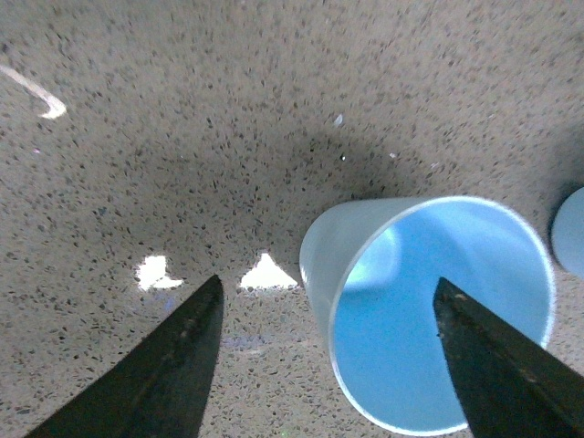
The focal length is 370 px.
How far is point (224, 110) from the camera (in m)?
0.172
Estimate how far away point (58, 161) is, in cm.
16.0
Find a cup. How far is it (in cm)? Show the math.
Position in the image: (568, 223)
Edges: (567, 198), (567, 270)
Span in pixels = 270 - 198 = 72 px
True span: about 4.2 cm
Depth = focal length * true span / span in pixels = 370 * 4.2 / 72 = 21.6 cm
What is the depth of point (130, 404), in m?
0.059
